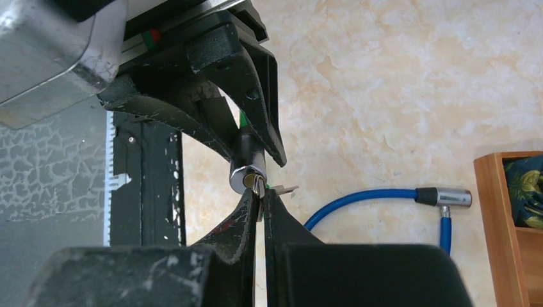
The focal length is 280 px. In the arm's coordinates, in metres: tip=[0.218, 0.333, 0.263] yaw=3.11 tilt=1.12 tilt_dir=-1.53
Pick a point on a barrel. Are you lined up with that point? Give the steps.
Barrel: pixel (246, 169)
Where the gripper would land if lowered vertically: (293, 213)
Offset right in the image ≈ -0.009 m
Offset up in the image ≈ 0.013 m
Image right, in the arm's axes = (cos(yaw), sin(yaw)) = (cos(3.11), sin(3.11)) = (-1.000, 0.032)
Image up, in the arm's axes = (-sin(yaw), cos(yaw)) = (-0.032, -1.000)
Move = offset right · image right + offset up · image up = -0.009 · (-1.000, 0.032) + 0.013 · (-0.032, -1.000) = (0.009, -0.013) m
Goal = tip + move = (0.218, 0.333) + (0.009, -0.013) = (0.227, 0.320) m
Distance to move = √(0.009² + (-0.013)²) = 0.016 m
Lined up (within 0.02 m)? 0.016 < 0.02, so yes
